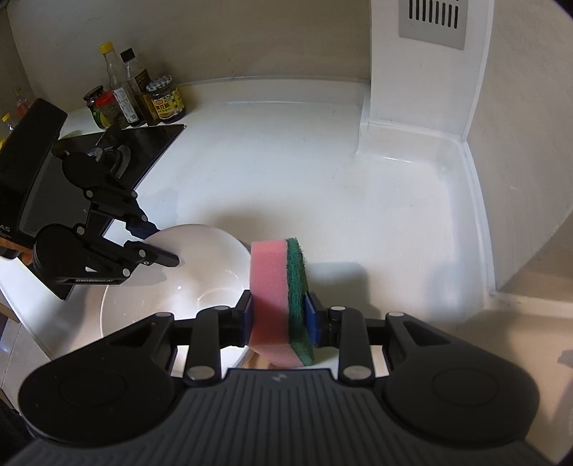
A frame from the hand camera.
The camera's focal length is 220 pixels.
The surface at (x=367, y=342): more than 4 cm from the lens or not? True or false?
true
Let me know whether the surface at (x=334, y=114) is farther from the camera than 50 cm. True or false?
false
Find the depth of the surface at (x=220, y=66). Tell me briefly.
38.9 cm from the camera.
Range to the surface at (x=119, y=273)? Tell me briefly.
Roughly 18.6 cm.
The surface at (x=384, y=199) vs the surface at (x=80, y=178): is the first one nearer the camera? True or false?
false
